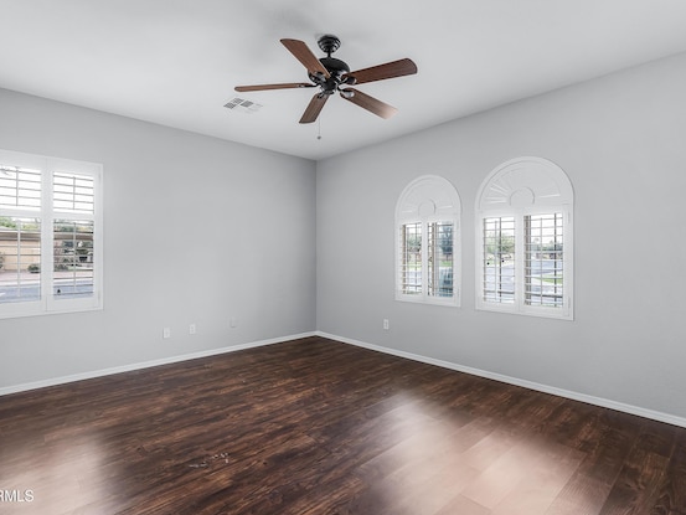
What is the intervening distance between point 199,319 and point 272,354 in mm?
1118

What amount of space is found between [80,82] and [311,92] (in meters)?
2.23

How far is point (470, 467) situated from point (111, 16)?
3.96 meters

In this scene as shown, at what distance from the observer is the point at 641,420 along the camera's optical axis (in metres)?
3.10

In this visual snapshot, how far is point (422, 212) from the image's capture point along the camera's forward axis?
4.90 m

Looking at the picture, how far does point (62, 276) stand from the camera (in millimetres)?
3990

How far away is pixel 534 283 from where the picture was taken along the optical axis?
12.7 ft

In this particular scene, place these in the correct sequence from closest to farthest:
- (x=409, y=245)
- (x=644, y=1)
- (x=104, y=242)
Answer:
(x=644, y=1), (x=104, y=242), (x=409, y=245)

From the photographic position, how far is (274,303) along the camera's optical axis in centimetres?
589

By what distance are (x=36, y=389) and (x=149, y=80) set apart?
3.36 metres

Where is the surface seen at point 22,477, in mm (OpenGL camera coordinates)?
(-2016, -1382, -2312)

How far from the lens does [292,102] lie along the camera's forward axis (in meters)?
3.96

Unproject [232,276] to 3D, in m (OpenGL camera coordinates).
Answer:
(-1.63, -0.27, -5.38)

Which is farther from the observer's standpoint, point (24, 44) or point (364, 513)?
point (24, 44)

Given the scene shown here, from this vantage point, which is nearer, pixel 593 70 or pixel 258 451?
pixel 258 451

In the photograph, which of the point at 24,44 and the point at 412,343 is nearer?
the point at 24,44

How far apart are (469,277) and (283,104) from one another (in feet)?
9.59

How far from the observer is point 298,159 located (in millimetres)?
6222

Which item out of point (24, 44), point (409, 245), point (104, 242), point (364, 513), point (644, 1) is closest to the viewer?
point (364, 513)

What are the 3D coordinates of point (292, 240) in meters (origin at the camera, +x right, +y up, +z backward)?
(-0.86, 0.30, -6.14)

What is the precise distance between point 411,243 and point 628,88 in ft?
9.06

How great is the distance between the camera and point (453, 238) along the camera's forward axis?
456 cm

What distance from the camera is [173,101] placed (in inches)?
156
